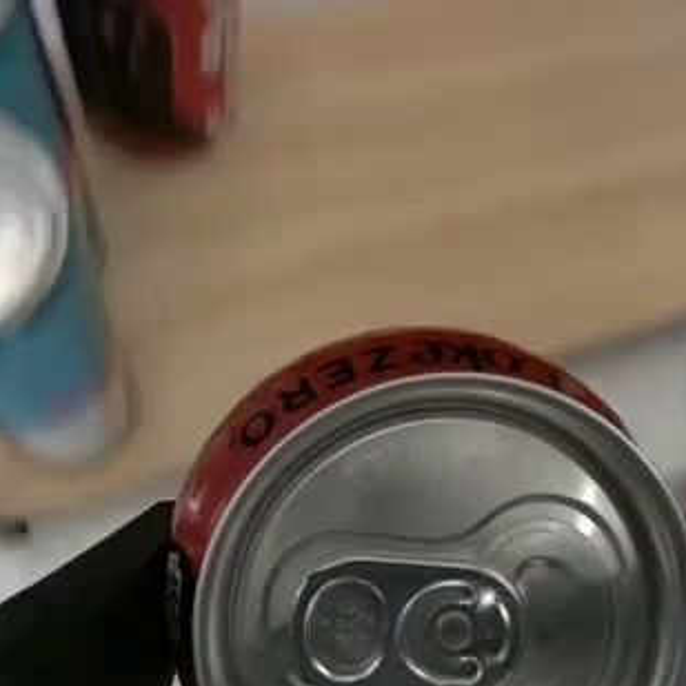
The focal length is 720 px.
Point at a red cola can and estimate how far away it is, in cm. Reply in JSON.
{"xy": [152, 47], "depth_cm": 23.4}
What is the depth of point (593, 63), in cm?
34.7
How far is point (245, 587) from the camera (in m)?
0.078
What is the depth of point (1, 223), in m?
0.143
